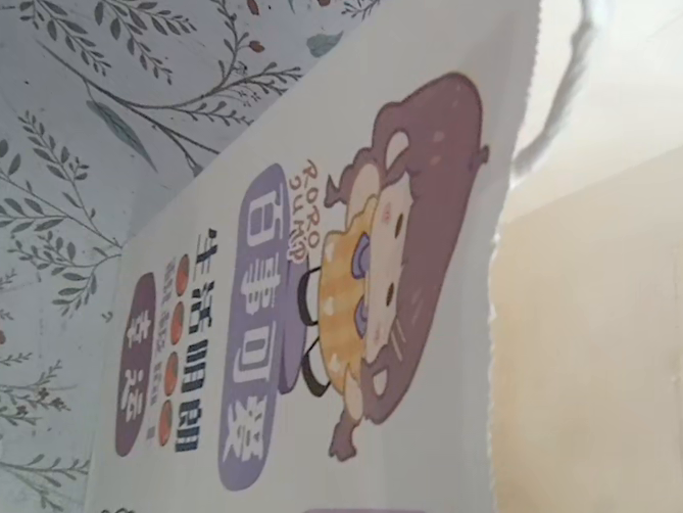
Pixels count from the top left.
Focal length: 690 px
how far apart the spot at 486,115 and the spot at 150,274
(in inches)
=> 8.3 inches
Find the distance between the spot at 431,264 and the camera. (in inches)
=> 4.8 inches
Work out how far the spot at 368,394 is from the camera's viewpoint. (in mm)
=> 131 millimeters
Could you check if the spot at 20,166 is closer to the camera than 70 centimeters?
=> yes
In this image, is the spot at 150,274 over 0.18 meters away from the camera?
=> yes
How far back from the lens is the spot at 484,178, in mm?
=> 112 millimeters
